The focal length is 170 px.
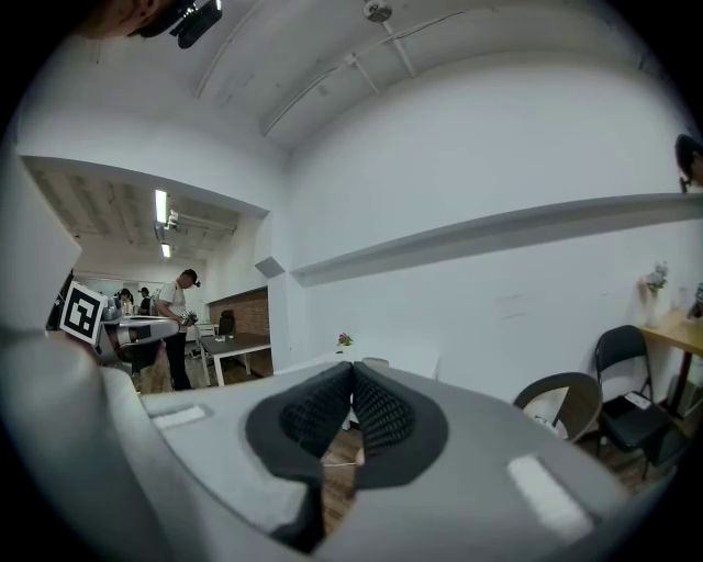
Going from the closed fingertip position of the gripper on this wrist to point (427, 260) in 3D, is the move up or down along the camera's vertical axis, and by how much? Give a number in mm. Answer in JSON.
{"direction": "up", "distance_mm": 175}

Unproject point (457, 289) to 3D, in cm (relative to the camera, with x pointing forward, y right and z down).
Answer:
(88.5, 61.9, 5.6)

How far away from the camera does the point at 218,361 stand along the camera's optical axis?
4.179 ft

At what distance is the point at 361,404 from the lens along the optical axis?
9.3 centimetres

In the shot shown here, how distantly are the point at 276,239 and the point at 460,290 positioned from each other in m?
1.59

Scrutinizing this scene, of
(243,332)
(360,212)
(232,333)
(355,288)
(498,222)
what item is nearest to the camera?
(498,222)

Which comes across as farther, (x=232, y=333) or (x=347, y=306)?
(x=232, y=333)

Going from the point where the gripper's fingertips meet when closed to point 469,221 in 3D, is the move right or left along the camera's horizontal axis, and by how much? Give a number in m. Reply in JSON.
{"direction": "right", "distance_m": 0.615}

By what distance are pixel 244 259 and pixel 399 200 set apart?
265.7 centimetres

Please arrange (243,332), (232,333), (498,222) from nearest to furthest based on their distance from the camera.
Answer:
(498,222) < (243,332) < (232,333)

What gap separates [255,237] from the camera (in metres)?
2.33

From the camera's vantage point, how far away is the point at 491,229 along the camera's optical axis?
2.565 ft

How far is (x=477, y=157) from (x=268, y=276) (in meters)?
2.05

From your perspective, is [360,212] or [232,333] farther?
[232,333]

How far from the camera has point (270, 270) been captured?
5.342 ft

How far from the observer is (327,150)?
55.08 inches

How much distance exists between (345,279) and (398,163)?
95.8 centimetres

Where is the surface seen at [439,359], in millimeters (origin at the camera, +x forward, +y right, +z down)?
(902, 540, 495)

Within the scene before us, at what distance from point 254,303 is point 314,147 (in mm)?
2372

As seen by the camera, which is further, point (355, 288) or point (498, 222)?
point (355, 288)

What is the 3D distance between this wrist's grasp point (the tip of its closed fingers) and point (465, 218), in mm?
935

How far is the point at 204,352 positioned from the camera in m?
2.61

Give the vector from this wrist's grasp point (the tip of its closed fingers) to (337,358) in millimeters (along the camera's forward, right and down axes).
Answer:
(1040, -104, 525)

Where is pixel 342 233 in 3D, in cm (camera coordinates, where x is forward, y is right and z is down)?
(120.1, -8.0, -34.6)

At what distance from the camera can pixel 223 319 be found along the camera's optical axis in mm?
3042

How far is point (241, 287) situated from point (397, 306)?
2.64m

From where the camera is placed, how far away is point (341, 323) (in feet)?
4.46
